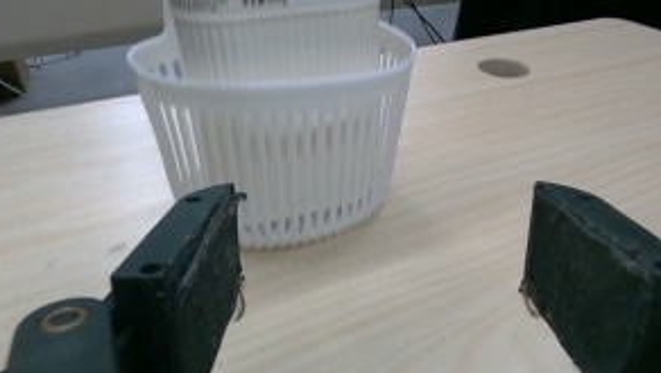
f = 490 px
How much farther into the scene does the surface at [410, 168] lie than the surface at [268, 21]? Around 4.6 inches.
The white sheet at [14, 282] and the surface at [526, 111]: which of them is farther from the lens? No white sheet in view.
